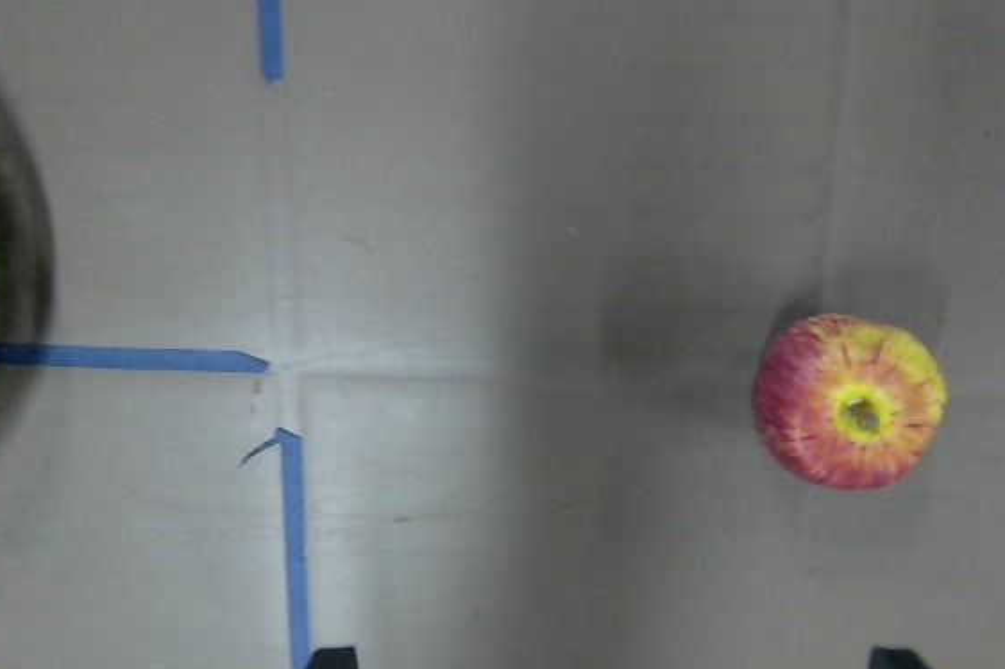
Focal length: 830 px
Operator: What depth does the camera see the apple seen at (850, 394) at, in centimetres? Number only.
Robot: 33.8
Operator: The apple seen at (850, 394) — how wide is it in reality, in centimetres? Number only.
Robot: 7.4
